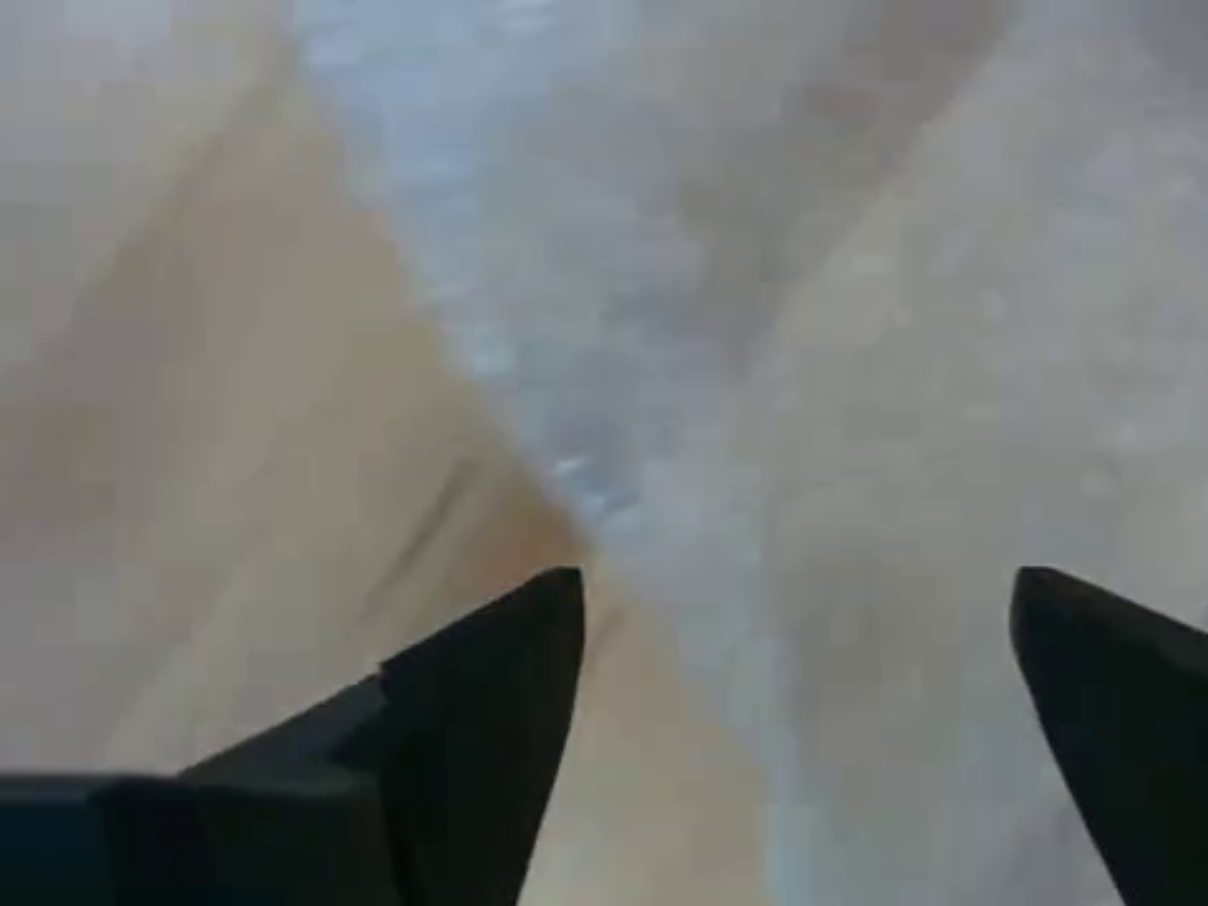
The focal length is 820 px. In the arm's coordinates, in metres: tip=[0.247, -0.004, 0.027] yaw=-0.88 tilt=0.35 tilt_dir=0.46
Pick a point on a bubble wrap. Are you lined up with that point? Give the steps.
Bubble wrap: at (939, 290)
Where the gripper would land: (771, 571)
Error right in the picture ≈ 0.028 m
Error up in the picture ≈ 0.048 m
Picture right, in the arm's axes = (cos(yaw), sin(yaw)) = (cos(-0.88), sin(-0.88)) = (0.637, -0.771)
Picture up, in the arm's axes = (-sin(yaw), cos(yaw)) = (0.771, 0.637)
Move = error right × picture right + error up × picture up = 0.028 × (0.637, -0.771) + 0.048 × (0.771, 0.637) = (0.055, 0.009) m
Target = tip + move = (0.247, -0.004) + (0.055, 0.009) = (0.302, 0.005) m
Length of the move = √(0.055² + 0.009²) = 0.056 m
Lined up (within 0.02 m)? 0.056 ≥ 0.02, so no
